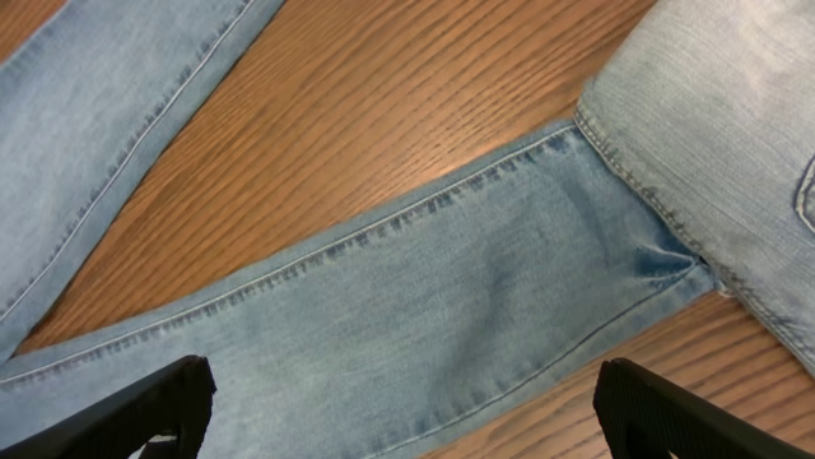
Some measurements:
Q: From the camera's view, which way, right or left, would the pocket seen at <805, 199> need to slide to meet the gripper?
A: left
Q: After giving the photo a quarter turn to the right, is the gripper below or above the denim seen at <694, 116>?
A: above
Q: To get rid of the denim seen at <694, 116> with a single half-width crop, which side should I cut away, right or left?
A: right
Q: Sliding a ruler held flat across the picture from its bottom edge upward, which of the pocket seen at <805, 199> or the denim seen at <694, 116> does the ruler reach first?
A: the pocket
